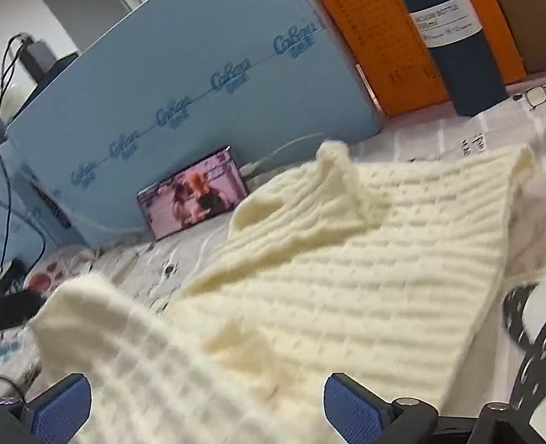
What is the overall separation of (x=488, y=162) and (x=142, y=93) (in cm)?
41.6

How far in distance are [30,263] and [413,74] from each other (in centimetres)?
78.6

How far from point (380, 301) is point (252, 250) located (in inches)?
4.98

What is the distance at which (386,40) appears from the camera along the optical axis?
46.3 cm

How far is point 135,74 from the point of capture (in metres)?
0.49

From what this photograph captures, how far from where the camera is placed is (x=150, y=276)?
1.455 feet

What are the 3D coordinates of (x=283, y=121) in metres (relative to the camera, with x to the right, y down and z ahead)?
(0.015, -0.120, 0.490)

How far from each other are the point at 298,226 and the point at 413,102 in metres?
0.30

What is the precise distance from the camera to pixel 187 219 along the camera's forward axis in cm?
53.6

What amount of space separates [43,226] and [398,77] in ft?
2.02

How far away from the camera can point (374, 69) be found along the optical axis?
1.611 ft

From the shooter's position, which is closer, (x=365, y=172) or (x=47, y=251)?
(x=365, y=172)

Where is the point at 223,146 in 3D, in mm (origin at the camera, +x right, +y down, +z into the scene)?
(-60, -95, 517)

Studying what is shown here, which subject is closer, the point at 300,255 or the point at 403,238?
the point at 403,238

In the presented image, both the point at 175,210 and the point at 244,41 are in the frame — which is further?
the point at 175,210

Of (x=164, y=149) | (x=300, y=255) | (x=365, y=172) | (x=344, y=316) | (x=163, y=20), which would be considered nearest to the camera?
(x=344, y=316)

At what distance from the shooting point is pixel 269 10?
43.2cm

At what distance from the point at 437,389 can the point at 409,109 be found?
429 millimetres

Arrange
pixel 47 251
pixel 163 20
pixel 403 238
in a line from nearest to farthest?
pixel 403 238, pixel 163 20, pixel 47 251

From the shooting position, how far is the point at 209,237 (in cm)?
44.9

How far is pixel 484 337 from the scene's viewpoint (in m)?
0.16

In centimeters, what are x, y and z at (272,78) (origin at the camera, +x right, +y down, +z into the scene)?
(0.4, -16.7, 47.0)

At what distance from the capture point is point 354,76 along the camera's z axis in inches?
18.12
